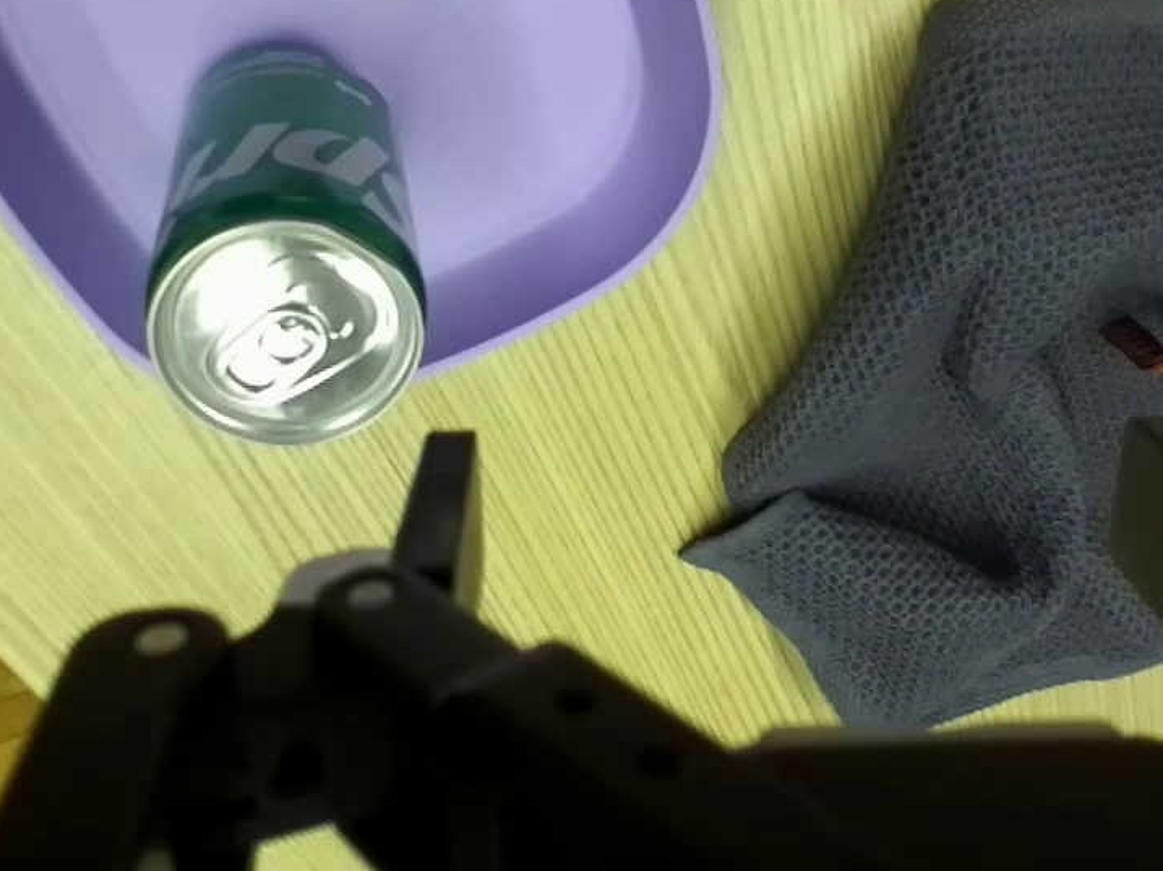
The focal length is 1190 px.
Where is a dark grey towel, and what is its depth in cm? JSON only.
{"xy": [1139, 175], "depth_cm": 36.1}
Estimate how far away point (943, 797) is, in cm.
9.1
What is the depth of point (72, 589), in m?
0.398
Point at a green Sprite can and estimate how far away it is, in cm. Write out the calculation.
Pixel: (281, 273)
Edge pixels: (158, 238), (414, 249)
Size in pixels = sqrt((414 - 158)**2 + (249 - 238)**2) = 256 px
True size ~ 5.1 cm
Distance = focal length * true size / size in pixels = 1190 * 5.1 / 256 = 23.7 cm
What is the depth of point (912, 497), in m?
0.439
